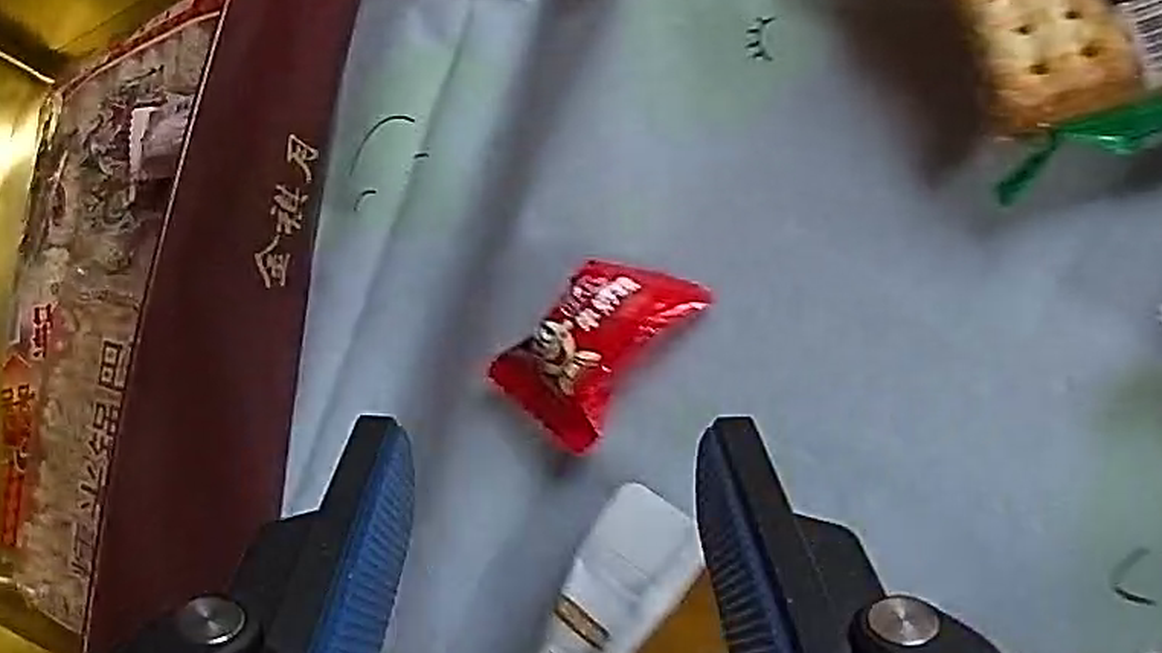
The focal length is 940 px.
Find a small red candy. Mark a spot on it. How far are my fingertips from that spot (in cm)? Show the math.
Where the fingertips would meet: at (559, 450), depth: about 12.9 cm
Small red candy: at (560, 376), depth: about 17.6 cm
Ahead = object depth - fingertip depth = 17.6 - 12.9 = 4.7 cm
Right of the fingertips: about 0.1 cm
Down from the fingertips: about -0.2 cm
Straight-line distance = sqrt(ahead^2 + right^2 + down^2) = sqrt(4.7^2 + 0.1^2 + (-0.2)^2) = 4.7 cm
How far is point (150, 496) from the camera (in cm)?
18.8
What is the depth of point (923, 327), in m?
0.159
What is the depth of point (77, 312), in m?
0.249
